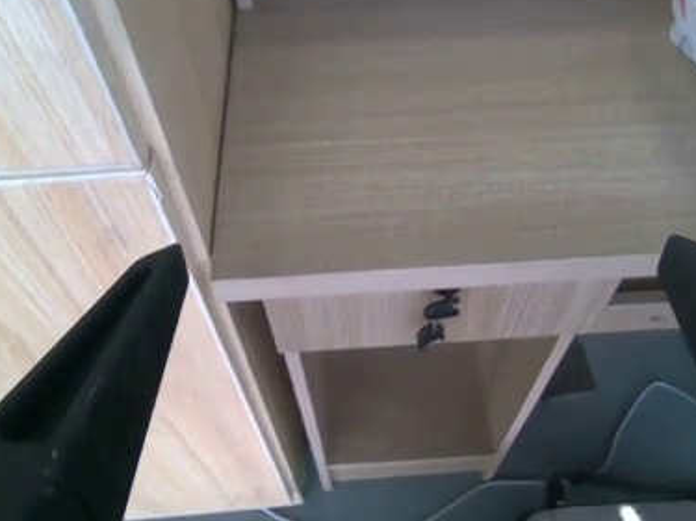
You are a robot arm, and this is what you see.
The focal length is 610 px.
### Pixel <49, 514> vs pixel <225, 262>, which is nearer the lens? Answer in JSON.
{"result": "pixel <49, 514>"}

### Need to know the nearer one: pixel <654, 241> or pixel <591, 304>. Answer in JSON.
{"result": "pixel <654, 241>"}

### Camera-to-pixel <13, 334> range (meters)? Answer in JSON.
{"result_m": 0.483}

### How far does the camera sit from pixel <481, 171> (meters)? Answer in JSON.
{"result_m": 0.489}

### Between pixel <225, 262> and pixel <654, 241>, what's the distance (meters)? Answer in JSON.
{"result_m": 0.313}

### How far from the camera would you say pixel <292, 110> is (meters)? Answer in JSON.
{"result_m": 0.536}

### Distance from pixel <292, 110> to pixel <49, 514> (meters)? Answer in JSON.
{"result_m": 0.487}

